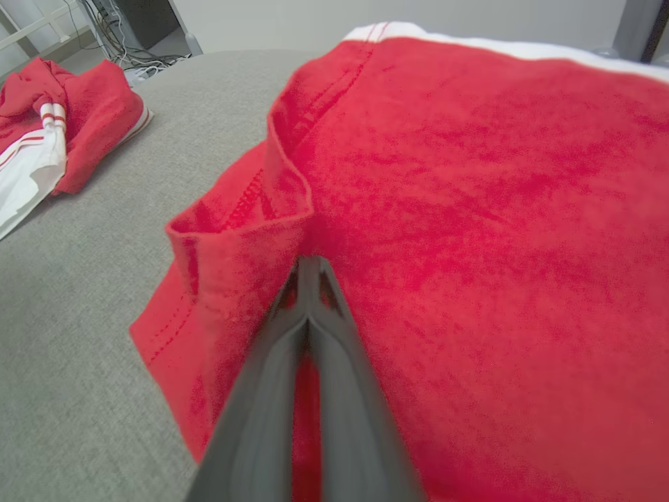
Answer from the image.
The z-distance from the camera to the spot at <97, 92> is 26.0 cm.
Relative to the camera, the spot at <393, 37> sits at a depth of 13.0 cm.
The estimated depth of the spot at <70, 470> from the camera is 11.8 cm.
